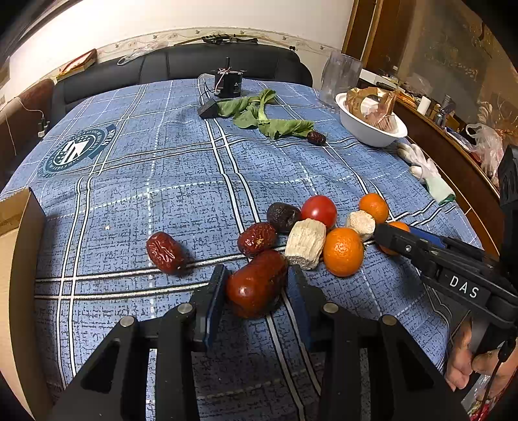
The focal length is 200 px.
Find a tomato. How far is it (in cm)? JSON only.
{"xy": [319, 210], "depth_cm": 14.5}
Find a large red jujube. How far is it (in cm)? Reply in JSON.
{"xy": [257, 285], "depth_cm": 10.1}
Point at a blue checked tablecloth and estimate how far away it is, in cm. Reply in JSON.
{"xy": [181, 168], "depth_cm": 18.8}
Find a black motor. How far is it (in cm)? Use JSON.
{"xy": [228, 84], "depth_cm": 33.0}
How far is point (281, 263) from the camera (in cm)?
11.8
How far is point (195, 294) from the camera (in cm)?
8.9
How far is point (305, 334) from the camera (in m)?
0.071
